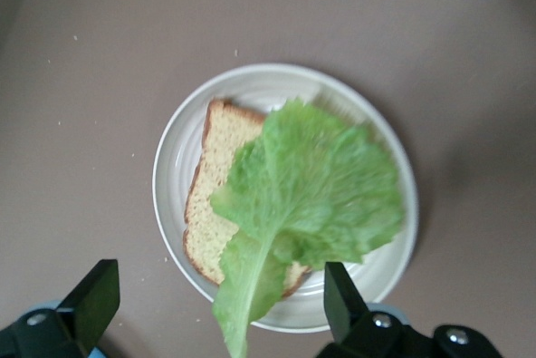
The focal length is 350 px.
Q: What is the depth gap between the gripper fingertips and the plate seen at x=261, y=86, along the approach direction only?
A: That'd be 10.3 cm.
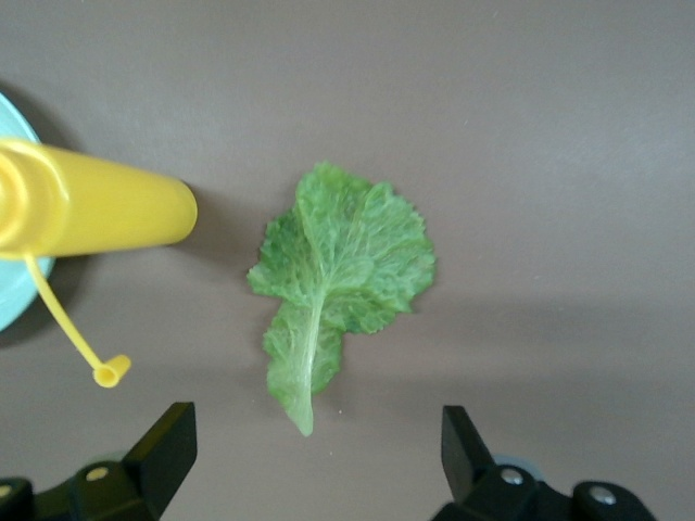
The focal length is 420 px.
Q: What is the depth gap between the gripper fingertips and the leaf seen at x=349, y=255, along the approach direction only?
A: That'd be 12.3 cm.
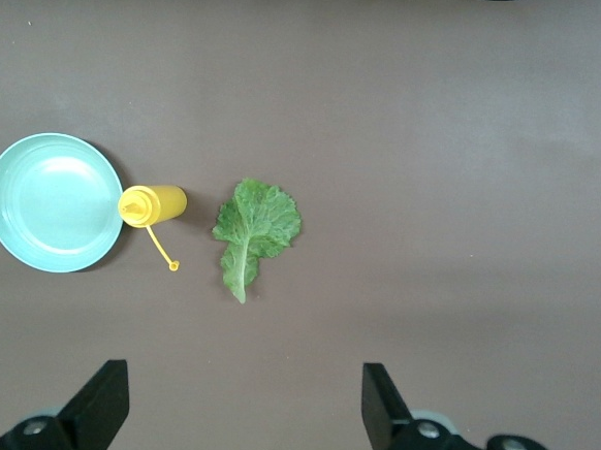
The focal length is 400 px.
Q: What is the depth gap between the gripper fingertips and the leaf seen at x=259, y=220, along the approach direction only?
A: That'd be 41.2 cm.
